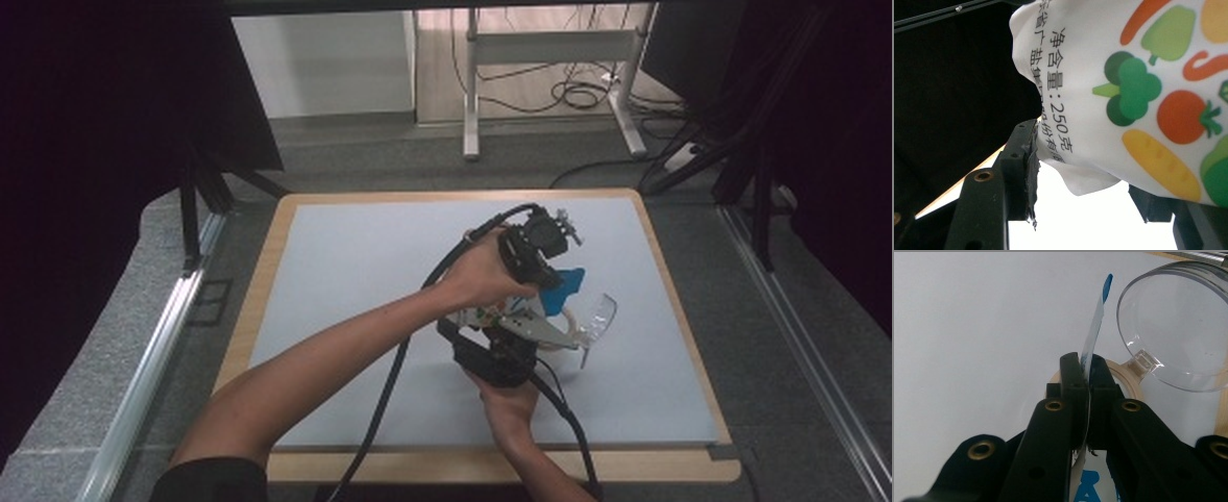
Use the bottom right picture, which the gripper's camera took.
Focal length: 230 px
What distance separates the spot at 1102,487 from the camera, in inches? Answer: 9.8
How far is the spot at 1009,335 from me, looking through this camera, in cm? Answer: 29.5
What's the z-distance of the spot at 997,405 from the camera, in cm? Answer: 27.5
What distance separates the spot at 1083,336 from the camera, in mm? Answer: 291
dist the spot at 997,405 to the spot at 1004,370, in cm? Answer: 4.5
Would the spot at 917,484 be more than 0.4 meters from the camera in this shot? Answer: no
